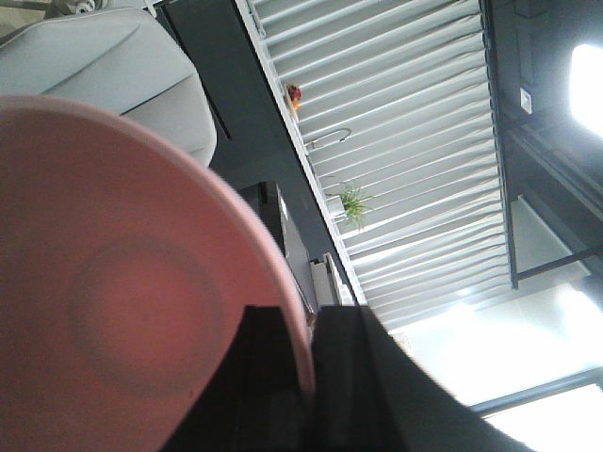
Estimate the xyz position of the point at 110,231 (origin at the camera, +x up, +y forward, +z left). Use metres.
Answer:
(-0.005, 0.151, 0.061)

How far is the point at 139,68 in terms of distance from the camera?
38.88 inches

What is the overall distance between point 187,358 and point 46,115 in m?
0.09

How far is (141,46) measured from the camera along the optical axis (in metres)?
0.96

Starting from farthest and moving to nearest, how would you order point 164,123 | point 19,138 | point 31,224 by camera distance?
point 164,123 > point 31,224 > point 19,138

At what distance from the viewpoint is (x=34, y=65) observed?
0.85 meters

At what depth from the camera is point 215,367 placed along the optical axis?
0.15 metres

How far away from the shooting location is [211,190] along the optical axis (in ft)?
0.34

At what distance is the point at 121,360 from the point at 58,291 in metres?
0.03

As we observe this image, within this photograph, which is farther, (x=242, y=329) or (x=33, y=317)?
(x=33, y=317)

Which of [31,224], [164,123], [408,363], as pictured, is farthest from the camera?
[164,123]

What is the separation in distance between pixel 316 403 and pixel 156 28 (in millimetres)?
1027

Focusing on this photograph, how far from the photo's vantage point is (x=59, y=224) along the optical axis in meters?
0.15

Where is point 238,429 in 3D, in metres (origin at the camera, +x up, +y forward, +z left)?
(-0.032, 0.070, 0.009)

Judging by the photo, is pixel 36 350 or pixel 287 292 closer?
pixel 287 292

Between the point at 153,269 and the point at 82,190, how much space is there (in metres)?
0.03

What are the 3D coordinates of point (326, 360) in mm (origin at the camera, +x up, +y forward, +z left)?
(-28, 89, -5)

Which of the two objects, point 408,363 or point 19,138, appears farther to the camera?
point 19,138

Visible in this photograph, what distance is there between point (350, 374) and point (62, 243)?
0.11 meters

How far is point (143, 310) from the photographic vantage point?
0.512 ft

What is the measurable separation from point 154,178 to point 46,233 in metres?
0.04

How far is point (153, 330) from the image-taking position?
0.16 meters

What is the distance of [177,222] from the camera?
144 millimetres
